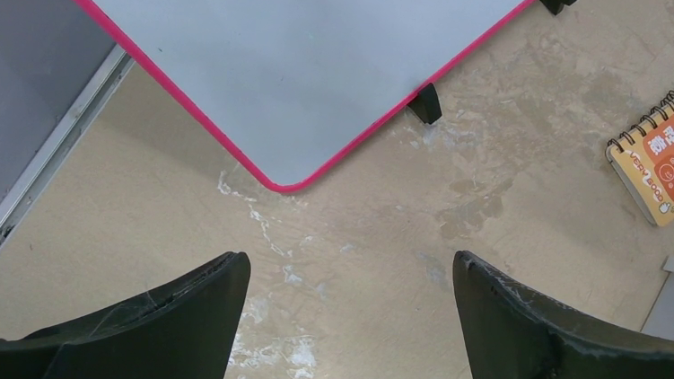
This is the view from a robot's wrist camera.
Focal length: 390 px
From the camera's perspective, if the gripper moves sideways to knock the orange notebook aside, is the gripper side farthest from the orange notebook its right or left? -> left
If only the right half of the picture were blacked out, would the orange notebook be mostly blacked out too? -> yes
